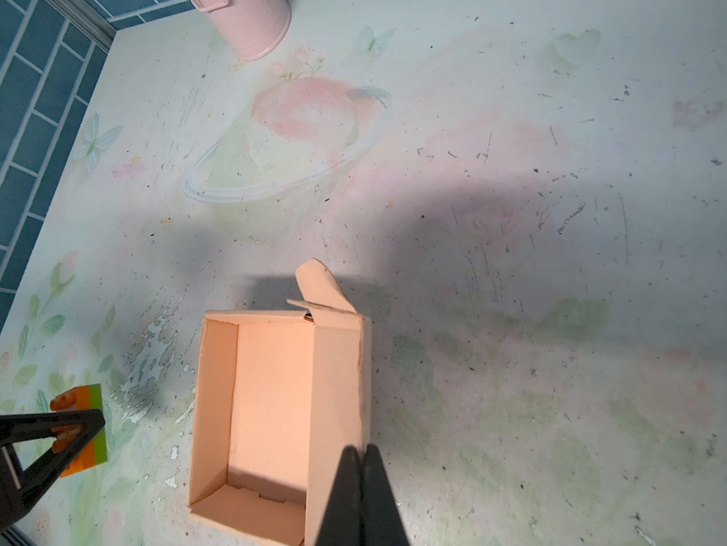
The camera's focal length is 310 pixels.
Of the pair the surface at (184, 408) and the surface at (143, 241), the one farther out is the surface at (143, 241).
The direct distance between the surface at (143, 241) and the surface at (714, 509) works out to 56.8 centimeters.
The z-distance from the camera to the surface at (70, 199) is 49.1 centimeters.
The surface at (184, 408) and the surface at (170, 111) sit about 39.6 centimeters from each other.
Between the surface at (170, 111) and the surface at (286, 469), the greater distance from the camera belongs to the surface at (170, 111).
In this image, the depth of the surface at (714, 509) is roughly 17.5 centimeters.
